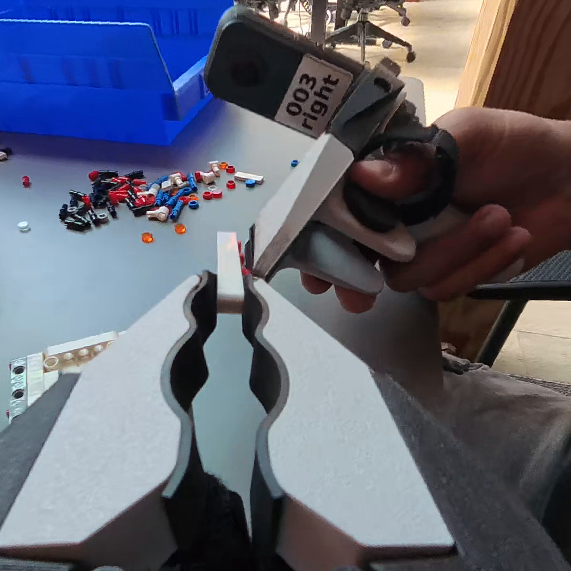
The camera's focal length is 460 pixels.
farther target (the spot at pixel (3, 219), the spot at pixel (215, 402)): the spot at pixel (3, 219)
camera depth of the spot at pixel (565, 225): 26.5 cm
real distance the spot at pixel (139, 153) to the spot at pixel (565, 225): 34.4 cm
